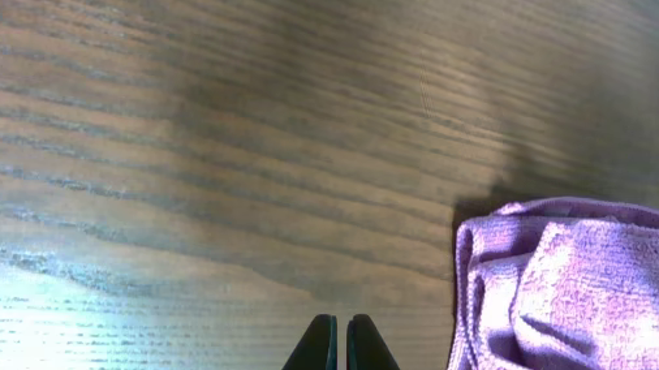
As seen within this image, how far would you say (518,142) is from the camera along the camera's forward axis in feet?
0.76

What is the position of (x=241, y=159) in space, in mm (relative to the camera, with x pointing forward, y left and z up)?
(178, 37, 11)

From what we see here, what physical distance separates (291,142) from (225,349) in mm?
92

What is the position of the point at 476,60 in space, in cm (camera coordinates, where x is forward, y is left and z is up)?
(21.8, -7.6, 6.5)

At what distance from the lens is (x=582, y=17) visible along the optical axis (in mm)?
243

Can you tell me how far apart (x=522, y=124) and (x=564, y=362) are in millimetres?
122

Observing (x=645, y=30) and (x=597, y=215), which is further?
(x=645, y=30)

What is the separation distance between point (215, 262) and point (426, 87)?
0.13 metres

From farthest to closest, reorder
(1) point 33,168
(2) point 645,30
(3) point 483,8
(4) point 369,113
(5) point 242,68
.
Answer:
(2) point 645,30, (3) point 483,8, (4) point 369,113, (5) point 242,68, (1) point 33,168

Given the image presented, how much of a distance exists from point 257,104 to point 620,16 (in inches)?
9.20

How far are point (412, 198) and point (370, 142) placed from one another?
0.116 feet

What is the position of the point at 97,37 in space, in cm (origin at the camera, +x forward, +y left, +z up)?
(15.8, 8.6, 5.5)

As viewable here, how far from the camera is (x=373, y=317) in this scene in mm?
203

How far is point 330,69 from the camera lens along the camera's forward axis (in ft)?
0.62

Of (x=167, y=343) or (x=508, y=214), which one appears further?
(x=508, y=214)

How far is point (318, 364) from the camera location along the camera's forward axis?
69 mm

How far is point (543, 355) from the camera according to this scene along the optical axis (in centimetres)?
18.9

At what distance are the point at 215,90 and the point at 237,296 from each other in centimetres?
8.6

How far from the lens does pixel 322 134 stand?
7.49 inches

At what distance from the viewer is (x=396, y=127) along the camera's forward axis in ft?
0.67

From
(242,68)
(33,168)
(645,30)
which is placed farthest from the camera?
(645,30)

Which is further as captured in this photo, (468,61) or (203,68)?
(468,61)

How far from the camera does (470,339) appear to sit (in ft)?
0.65
